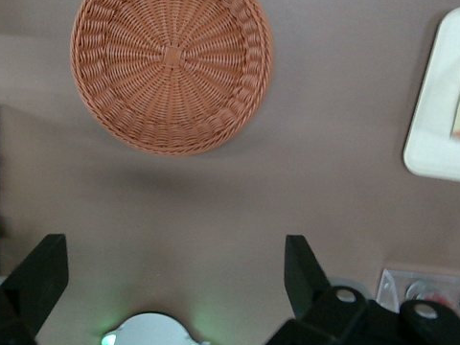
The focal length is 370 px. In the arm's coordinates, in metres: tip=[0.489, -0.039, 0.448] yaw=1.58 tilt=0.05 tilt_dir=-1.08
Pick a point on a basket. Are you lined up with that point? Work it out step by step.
Basket: at (171, 49)
Spot straight below the gripper: (209, 103)
Error right in the picture ≈ -0.057 m
Error up in the picture ≈ 0.085 m
Picture right, in the arm's axes = (cos(yaw), sin(yaw)) = (cos(1.58), sin(1.58)) = (-0.009, 1.000)
Picture up, in the arm's axes = (-sin(yaw), cos(yaw)) = (-1.000, -0.009)
Move = error right × picture right + error up × picture up = -0.057 × (-0.009, 1.000) + 0.085 × (-1.000, -0.009) = (-0.084, -0.058) m
Target = tip + move = (0.489, -0.039) + (-0.084, -0.058) = (0.405, -0.097) m
Length of the move = √((-0.084)² + (-0.058)²) = 0.102 m
Lined up (within 0.02 m)? 0.102 ≥ 0.02, so no
